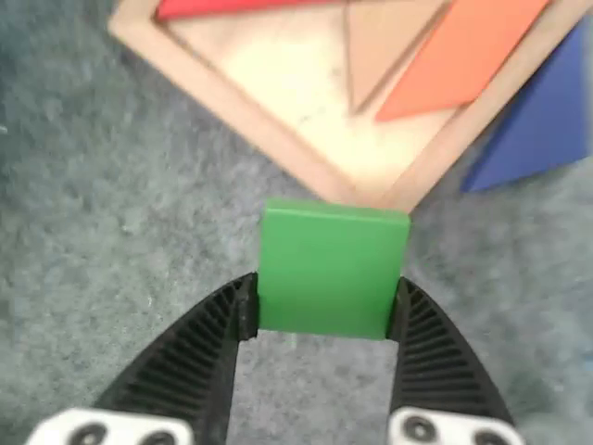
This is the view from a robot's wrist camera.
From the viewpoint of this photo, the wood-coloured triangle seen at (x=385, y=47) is 14.6 cm away.
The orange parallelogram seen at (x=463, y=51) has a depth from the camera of 14.6 cm.
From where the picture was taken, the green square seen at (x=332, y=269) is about 11.9 cm away.
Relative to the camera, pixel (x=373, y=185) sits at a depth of 16.2 cm.
